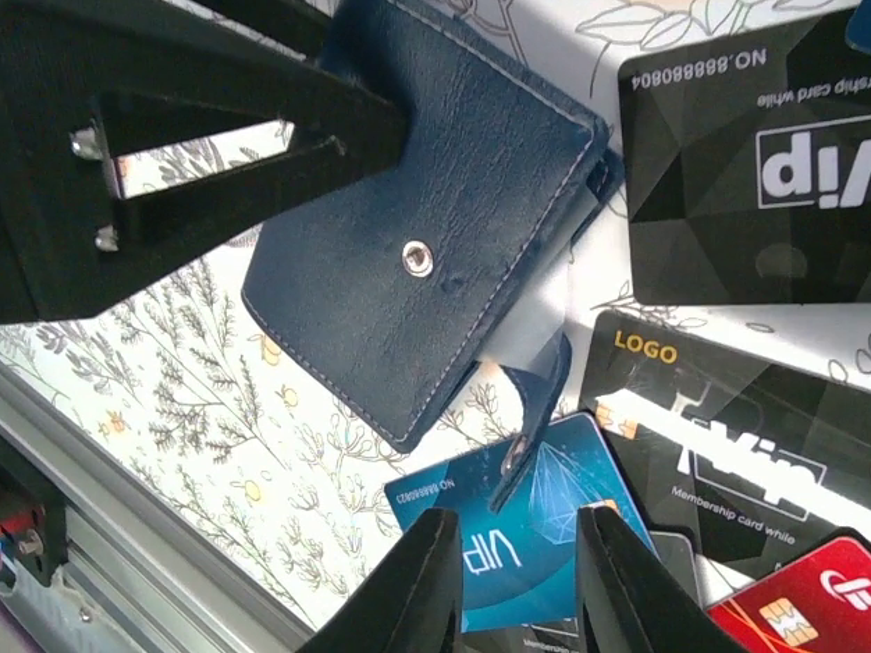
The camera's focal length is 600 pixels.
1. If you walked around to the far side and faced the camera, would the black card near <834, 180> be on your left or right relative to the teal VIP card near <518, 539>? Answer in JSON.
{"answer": "left"}
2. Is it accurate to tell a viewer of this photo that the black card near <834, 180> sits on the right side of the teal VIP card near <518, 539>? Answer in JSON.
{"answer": "yes"}
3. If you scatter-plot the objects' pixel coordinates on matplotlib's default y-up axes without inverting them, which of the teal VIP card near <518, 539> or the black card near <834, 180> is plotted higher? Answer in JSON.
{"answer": "the teal VIP card"}
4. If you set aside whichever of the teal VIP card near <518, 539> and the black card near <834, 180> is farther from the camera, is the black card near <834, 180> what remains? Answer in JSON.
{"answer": "yes"}
